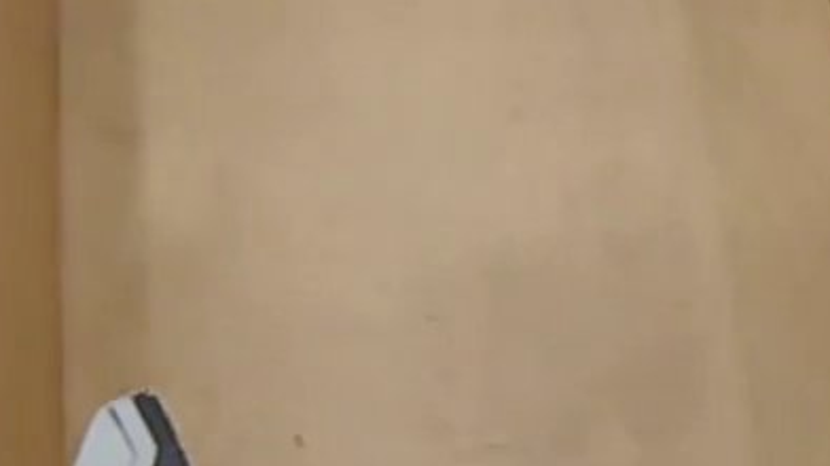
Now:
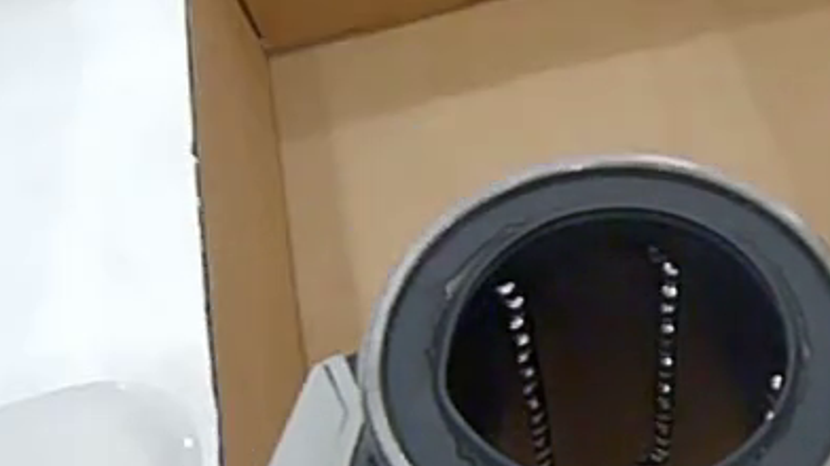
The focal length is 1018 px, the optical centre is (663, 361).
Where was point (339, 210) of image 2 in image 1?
[132, 21]
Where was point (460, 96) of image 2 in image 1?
out of view
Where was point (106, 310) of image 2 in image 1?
out of view
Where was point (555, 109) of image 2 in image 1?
out of view
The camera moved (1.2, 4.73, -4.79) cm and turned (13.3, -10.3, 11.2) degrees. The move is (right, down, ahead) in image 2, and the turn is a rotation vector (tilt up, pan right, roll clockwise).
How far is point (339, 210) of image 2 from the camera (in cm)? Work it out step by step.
Same point in image 1: (132, 21)
Lens distortion: small
Without the rotation = (132, 21) rotated by (-13.3, 10.3, -11.2) degrees = (334, 363)
Parallax in y = 363 - 210 = 153 px
Pixels from centre = 363 - 361 = 2 px
Depth = (focal length × move down - pixels from centre × move ahead) / parallax = (1018 × 4.73 - 2 × (-4.79)) / 153 = (4815.14 - (-9.58)) / 153 = 4824.72 / 153 = 31.5 cm
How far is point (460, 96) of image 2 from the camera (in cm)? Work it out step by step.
Same point in image 1: out of view, so can't triangulate
Estimated depth ≈ 34.2 cm
